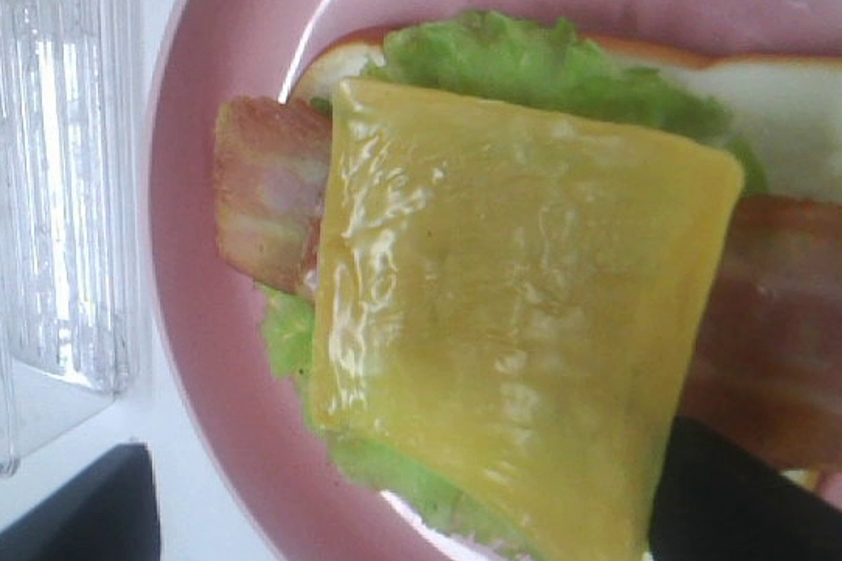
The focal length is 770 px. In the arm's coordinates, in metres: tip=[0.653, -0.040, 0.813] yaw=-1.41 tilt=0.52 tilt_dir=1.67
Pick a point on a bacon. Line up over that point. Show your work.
Bacon: pixel (786, 375)
Where the gripper would land: (446, 427)
Gap right in the image ≈ 0.051 m
Gap up in the image ≈ 0.016 m
Image right, in the arm's axes = (cos(yaw), sin(yaw)) = (cos(-1.41), sin(-1.41)) = (0.160, -0.987)
Image up, in the arm's axes = (-sin(yaw), cos(yaw)) = (0.987, 0.160)
Move = gap right * image right + gap up * image up = 0.051 * (0.160, -0.987) + 0.016 * (0.987, 0.160) = (0.024, -0.048) m
New position = tip + move = (0.653, -0.040) + (0.024, -0.048) = (0.677, -0.088) m
Distance to move = sqrt(0.024^2 + (-0.048)^2) = 0.054 m
Lined up to begin with (within 0.02 m)? 0.054 >= 0.02, so no
